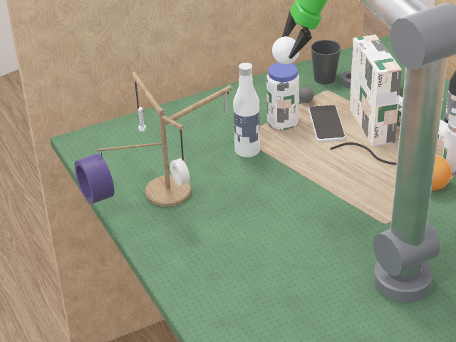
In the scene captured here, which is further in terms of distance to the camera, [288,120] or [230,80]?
[230,80]

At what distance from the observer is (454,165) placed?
86.00 inches

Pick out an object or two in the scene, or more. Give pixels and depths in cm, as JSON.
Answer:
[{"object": "jar", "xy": [283, 96], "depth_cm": 229.7}, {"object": "ball", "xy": [306, 95], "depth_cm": 242.9}]

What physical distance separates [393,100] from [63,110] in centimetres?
85.6

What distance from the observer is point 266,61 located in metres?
2.741

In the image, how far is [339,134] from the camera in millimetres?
2327

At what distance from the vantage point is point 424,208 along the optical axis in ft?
5.825

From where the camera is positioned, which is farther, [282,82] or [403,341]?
[282,82]

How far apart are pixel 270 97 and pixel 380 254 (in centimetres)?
59.2

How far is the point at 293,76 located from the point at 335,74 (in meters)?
0.273

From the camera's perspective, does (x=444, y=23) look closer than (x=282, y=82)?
Yes

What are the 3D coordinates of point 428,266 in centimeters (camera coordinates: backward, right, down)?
(-191.3, 39.7, 18.8)

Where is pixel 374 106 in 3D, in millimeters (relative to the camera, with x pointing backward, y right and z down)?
(-2237, 339, -149)

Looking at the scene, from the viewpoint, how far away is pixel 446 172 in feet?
6.940

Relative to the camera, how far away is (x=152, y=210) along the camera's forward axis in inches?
83.98

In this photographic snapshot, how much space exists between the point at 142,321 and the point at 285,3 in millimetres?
1112

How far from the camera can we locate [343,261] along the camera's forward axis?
1982 mm

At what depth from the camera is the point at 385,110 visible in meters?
2.241
